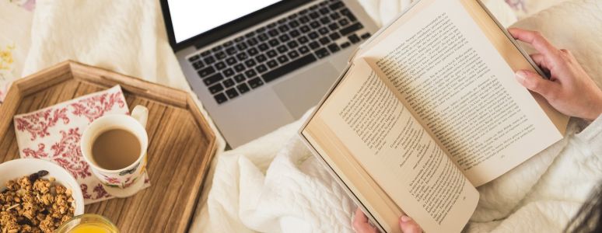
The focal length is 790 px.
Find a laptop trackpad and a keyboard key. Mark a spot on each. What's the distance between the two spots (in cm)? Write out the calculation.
Laptop trackpad: pixel (306, 88), depth ≈ 127.5 cm
Keyboard key: pixel (288, 67), depth ≈ 127.3 cm
Gap in the image plane ≈ 4.4 cm
Depth gap = 127.5 - 127.3 = 0.2 cm
Distance = √(gap in the image plane² + depth gap²) = √(4.4² + 0.2²) = 4.4 cm
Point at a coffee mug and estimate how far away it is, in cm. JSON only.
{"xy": [127, 173], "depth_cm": 100.8}
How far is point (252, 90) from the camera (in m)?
1.249
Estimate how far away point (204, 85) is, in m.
1.241
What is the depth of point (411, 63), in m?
1.011
